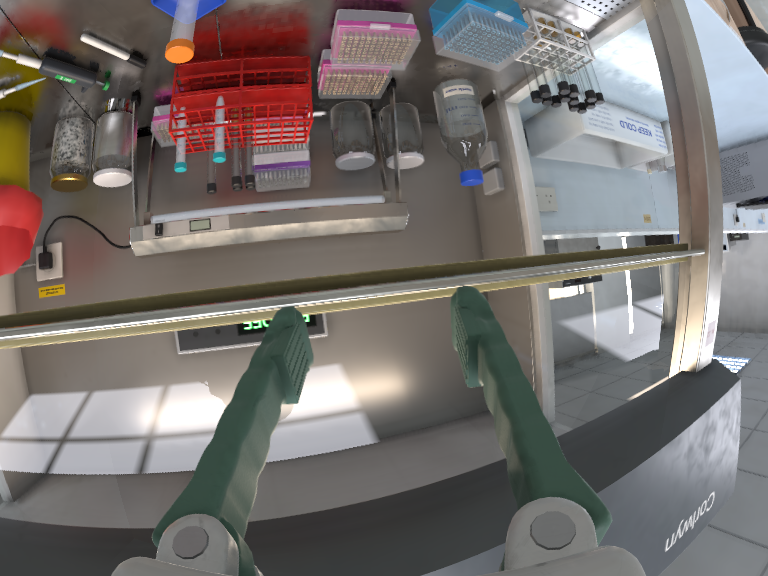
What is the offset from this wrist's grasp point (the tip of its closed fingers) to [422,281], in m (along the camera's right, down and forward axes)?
(0.027, -0.024, 0.060)

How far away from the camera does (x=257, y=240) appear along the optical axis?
0.67 m

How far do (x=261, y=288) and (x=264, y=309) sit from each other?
32mm

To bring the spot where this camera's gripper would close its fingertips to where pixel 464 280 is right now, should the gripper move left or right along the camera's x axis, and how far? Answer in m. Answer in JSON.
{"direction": "right", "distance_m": 0.056}

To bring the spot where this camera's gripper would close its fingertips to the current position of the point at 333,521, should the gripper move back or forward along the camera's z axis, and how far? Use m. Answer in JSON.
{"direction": "forward", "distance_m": 0.067}

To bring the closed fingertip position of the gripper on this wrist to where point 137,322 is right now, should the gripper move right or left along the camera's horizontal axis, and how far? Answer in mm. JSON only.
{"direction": "left", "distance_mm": 142}

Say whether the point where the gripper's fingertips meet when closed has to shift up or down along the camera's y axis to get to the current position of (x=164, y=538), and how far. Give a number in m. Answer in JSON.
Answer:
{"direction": "down", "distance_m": 0.037}

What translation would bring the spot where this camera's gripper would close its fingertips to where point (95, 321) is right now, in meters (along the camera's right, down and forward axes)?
(-0.170, 0.000, -0.002)

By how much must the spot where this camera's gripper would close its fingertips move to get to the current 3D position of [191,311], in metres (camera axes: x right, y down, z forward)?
(-0.108, -0.006, 0.017)

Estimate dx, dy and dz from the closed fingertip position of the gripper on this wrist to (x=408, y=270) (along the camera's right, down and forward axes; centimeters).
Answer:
(2.0, -3.2, 8.9)

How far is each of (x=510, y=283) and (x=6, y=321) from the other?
1.326 feet

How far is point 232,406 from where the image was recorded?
11.2cm

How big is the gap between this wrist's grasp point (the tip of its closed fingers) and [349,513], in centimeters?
17.7

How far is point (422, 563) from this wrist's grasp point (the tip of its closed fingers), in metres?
0.18

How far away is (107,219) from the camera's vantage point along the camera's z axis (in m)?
0.68

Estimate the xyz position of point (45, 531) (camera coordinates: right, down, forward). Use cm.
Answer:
(-28.9, 20.8, 17.0)

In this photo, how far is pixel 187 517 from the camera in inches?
2.63

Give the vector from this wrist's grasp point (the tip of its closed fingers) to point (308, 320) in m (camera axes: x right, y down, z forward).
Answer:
(-0.162, 0.051, 0.615)

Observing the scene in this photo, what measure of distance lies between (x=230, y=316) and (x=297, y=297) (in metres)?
0.06

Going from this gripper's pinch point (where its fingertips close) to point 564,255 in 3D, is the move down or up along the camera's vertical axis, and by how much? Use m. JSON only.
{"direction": "up", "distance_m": 0.050}
